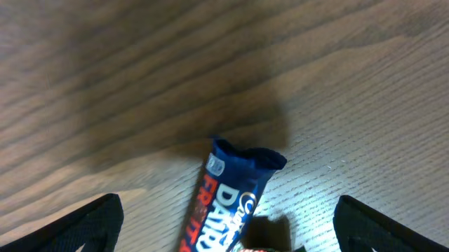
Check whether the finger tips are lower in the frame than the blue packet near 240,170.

Yes

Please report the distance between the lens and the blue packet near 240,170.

Approximately 11 cm

